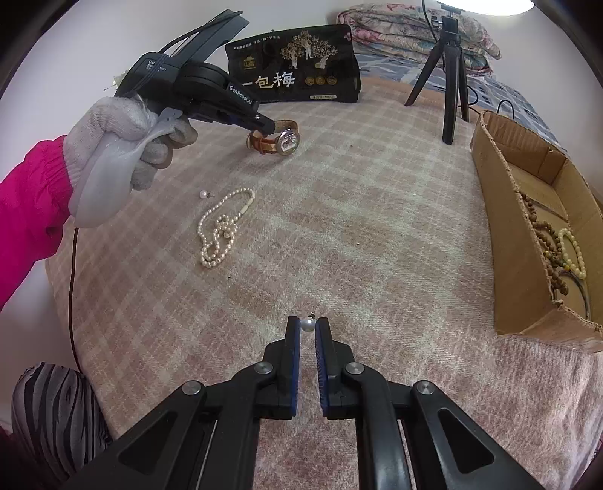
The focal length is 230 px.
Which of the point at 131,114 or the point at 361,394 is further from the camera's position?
the point at 131,114

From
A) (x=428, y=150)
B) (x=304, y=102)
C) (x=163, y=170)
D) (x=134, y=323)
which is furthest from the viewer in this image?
(x=304, y=102)

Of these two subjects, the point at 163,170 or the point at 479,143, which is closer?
the point at 479,143

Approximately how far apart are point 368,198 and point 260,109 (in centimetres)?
29.2

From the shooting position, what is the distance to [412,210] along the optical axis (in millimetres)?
178

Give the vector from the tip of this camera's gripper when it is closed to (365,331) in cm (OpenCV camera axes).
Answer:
(3.8, 0.7, 0.7)

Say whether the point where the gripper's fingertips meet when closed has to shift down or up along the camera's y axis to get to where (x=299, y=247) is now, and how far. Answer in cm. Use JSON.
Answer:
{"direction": "up", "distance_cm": 4.7}

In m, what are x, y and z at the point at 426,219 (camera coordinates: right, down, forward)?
(0.102, -0.035, 0.171)

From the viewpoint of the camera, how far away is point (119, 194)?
132 millimetres

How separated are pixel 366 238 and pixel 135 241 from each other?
24.5 cm

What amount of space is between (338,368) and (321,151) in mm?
231

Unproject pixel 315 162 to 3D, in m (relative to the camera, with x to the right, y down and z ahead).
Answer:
(0.013, -0.105, 0.229)

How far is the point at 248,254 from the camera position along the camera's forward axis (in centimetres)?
17.9

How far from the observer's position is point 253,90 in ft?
1.120

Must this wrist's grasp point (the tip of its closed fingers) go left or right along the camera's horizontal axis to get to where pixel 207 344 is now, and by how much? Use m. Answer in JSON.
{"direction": "left", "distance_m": 0.069}

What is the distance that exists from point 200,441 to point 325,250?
0.145 metres

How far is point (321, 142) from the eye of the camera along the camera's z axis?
0.823ft

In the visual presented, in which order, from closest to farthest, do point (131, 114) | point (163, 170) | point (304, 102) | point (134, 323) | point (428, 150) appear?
point (131, 114)
point (134, 323)
point (428, 150)
point (163, 170)
point (304, 102)

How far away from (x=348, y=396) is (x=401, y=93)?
1.633 feet

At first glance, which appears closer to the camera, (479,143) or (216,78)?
(216,78)

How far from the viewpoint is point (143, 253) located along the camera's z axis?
20.4cm

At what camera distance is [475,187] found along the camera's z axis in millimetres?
184

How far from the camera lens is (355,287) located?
0.153 metres

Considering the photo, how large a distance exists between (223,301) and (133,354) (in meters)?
0.101

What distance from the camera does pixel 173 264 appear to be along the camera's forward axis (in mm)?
188

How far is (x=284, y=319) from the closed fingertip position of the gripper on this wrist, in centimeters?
2.4

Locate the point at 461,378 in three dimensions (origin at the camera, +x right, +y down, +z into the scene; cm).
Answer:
(10.0, 7.4, 10.7)
